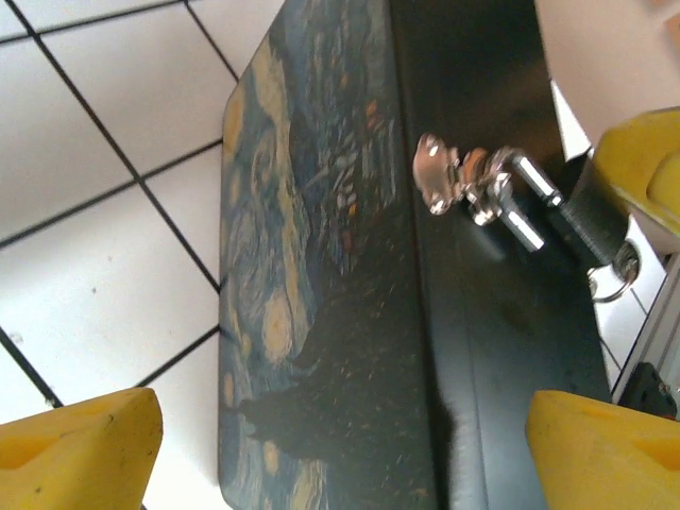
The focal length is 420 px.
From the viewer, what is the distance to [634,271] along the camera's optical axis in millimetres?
151

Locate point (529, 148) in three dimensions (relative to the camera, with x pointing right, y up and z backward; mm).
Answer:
(68, 39, -148)

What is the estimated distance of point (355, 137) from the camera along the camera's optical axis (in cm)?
13.9

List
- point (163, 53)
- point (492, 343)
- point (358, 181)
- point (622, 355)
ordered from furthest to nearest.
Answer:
point (622, 355), point (163, 53), point (358, 181), point (492, 343)

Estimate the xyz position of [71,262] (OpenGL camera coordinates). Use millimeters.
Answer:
(-144, -3, -225)

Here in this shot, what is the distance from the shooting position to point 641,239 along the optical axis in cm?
53.9

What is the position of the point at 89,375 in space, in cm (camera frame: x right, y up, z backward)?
(-12.9, -6.2, -21.7)

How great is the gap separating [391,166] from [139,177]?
189mm

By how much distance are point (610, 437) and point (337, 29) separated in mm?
150

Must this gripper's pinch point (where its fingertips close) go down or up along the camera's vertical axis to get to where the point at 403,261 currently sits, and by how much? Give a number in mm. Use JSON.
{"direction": "up", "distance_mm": 33}

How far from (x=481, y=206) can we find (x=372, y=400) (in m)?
0.06

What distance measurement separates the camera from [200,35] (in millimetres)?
293

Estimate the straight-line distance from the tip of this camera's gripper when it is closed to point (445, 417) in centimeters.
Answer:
2.6

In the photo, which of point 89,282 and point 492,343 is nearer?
point 492,343

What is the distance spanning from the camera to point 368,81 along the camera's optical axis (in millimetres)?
134

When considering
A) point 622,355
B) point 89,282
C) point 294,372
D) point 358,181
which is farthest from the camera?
point 622,355

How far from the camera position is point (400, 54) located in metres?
0.12

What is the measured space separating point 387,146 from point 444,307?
1.95 inches

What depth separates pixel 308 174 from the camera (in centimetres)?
16.7

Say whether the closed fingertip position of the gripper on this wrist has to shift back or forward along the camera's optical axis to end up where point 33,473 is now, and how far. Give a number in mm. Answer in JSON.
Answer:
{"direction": "back", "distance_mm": 34}

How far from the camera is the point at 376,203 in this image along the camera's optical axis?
0.12m

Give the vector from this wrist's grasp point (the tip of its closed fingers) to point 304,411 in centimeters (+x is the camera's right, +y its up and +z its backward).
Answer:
(-1.4, -2.2, -5.9)

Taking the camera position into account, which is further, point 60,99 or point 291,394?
point 60,99

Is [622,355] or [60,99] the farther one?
[622,355]

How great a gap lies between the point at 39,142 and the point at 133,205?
0.06 m

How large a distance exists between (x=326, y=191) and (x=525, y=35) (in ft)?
0.34

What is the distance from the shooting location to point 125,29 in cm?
26.8
